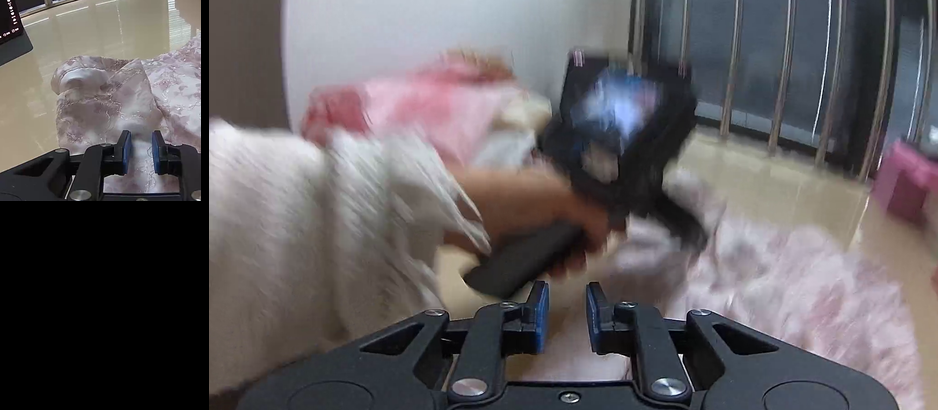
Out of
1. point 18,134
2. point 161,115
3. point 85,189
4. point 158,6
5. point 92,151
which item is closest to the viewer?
point 85,189

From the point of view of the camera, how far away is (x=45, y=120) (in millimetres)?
221

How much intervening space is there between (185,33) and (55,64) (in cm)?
21.5

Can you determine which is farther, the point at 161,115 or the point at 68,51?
the point at 68,51

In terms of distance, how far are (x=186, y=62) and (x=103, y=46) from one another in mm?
134

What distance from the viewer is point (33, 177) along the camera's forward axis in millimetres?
74

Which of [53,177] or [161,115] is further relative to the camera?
[161,115]

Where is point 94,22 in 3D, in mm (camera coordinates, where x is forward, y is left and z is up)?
(407, 17, 160)

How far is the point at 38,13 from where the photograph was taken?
0.556 m

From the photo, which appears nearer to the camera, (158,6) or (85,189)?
(85,189)

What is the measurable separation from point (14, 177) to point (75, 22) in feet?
1.346

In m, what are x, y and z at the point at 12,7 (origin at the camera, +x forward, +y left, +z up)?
(0.420, 0.217, 0.209)

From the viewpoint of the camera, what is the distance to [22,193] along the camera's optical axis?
0.065 meters

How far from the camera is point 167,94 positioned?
0.612ft

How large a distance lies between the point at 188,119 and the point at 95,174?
4.19 inches

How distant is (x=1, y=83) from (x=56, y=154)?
0.832ft

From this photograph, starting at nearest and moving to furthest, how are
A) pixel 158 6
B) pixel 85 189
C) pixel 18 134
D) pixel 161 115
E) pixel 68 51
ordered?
pixel 85 189
pixel 161 115
pixel 18 134
pixel 68 51
pixel 158 6

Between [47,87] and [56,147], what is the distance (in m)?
0.100

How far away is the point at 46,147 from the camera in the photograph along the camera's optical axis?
0.194 meters

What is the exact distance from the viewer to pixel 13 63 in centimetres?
34.5

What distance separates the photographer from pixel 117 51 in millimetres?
301

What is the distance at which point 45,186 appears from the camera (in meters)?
0.069

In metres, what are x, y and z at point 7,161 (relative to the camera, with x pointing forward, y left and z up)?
(0.189, 0.097, -0.062)
